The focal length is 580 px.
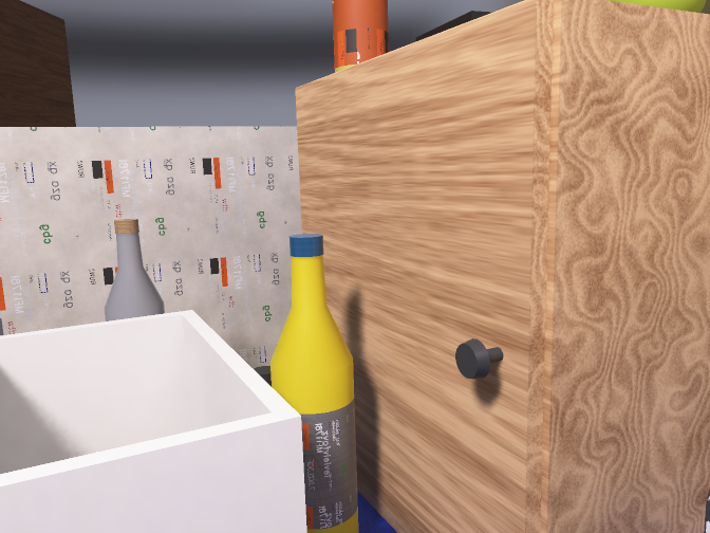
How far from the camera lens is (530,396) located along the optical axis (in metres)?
0.383

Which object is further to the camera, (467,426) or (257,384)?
(467,426)

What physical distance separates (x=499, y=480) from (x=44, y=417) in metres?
0.408

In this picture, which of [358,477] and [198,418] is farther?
[358,477]

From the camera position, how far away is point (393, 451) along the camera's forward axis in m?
0.559

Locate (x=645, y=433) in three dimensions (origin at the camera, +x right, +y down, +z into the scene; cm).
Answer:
(21.7, 12.5, 43.4)

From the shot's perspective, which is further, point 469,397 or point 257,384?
point 469,397

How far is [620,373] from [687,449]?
114 mm

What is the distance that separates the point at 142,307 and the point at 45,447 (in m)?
0.243

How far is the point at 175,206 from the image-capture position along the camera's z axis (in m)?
1.069

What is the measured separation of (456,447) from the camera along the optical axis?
46.1 cm

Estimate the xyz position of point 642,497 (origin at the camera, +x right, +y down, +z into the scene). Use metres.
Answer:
(0.220, 0.177, 0.444)

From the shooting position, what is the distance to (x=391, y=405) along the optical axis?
1.814 ft

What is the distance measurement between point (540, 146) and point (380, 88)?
19.6 centimetres

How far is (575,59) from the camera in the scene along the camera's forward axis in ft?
1.157

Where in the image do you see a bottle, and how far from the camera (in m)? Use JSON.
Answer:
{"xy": [319, 392], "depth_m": 0.497}

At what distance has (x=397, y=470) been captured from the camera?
0.555 meters

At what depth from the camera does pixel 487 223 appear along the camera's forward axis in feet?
1.311
